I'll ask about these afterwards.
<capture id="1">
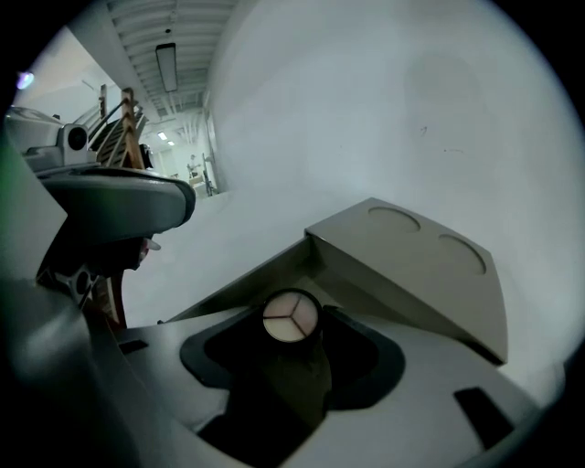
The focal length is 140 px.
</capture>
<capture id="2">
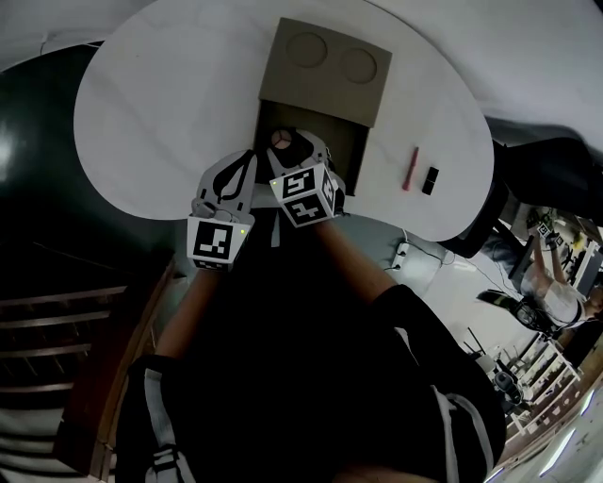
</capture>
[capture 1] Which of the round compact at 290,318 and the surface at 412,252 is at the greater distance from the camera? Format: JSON {"result": "surface at 412,252"}
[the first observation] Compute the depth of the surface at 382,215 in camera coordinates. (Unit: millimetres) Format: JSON {"result_mm": 185}
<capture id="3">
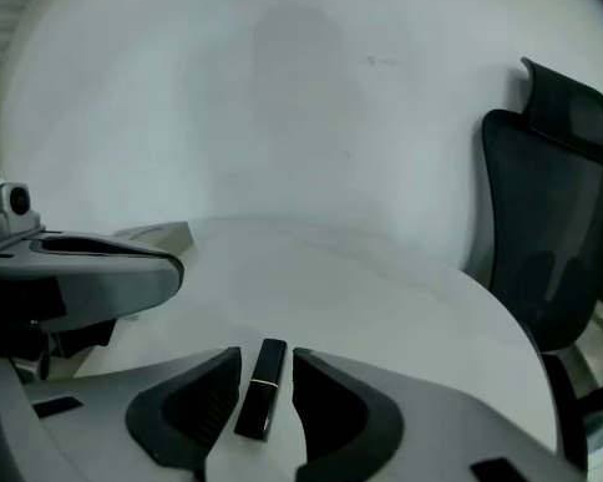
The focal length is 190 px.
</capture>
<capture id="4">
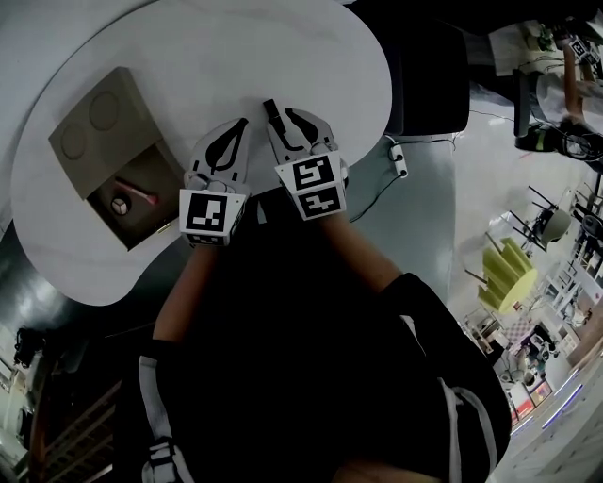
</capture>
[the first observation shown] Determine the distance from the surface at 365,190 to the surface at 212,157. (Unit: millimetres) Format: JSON {"result_mm": 3013}
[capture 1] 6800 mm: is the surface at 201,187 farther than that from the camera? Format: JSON {"result": false}
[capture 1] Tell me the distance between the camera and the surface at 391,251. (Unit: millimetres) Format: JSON {"result_mm": 124}
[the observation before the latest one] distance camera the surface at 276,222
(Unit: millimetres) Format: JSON {"result_mm": 445}
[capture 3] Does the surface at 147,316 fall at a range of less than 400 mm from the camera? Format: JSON {"result": true}
